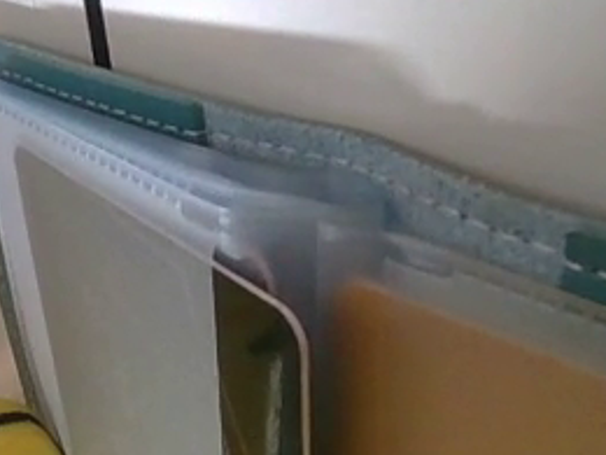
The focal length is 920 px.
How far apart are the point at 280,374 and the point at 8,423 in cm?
7.0

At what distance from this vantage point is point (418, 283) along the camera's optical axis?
80 mm

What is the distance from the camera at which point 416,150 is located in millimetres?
80

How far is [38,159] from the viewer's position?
12.0 centimetres

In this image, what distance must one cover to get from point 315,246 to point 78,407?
67 millimetres

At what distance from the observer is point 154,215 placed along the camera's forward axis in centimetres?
9.7

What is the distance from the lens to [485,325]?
76 millimetres

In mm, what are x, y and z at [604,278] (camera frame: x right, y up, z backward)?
(22, -4, -69)

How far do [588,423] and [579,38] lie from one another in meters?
0.029

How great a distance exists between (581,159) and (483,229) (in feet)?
0.035

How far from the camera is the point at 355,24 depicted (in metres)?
0.081

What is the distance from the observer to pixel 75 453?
0.142 meters

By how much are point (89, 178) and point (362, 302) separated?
42 millimetres

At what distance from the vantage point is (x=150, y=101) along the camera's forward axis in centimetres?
10.5

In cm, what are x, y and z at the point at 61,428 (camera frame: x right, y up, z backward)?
(-3.9, -3.2, -14.5)

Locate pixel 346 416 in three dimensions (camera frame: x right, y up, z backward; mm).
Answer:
(4, -18, -89)

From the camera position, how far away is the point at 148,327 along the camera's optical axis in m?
0.107
